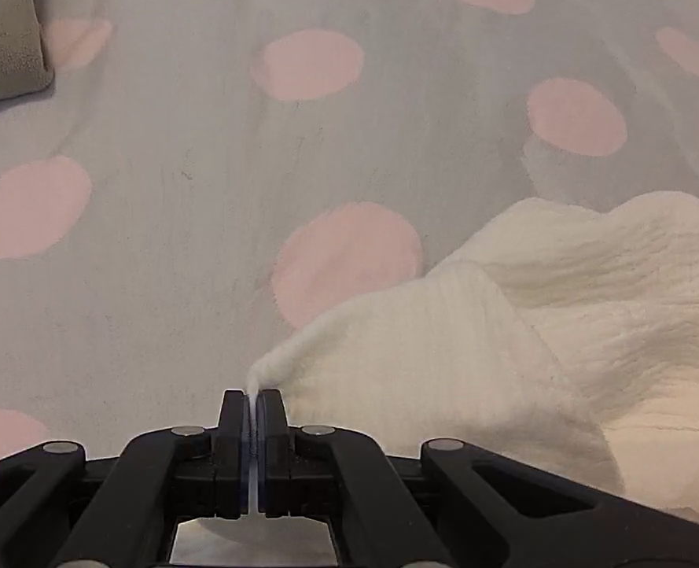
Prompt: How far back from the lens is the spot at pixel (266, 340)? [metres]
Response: 0.253 metres

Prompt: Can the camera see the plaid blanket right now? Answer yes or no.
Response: no

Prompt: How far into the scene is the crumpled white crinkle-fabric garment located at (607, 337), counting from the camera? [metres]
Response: 0.188 metres

